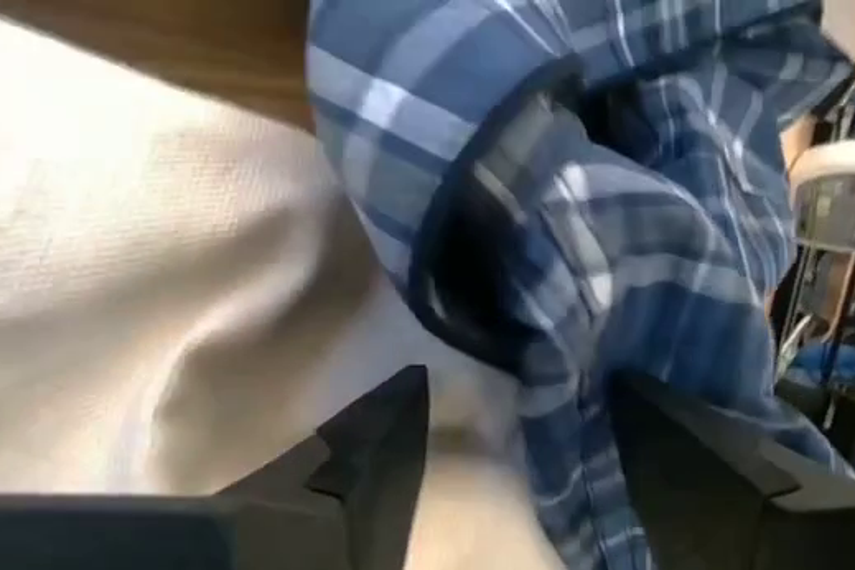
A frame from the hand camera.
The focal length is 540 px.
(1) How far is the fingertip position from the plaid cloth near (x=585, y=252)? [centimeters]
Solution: approximately 3.3 centimetres
